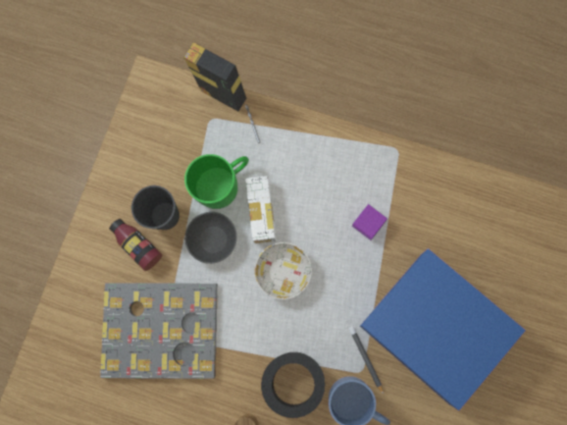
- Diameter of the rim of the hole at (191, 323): 0.04 metres
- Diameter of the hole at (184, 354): 0.04 metres
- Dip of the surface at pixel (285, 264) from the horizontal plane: 1 degree
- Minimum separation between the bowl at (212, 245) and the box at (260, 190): 0.03 metres
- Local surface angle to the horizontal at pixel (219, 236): 1 degree
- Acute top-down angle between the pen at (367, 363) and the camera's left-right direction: 65 degrees
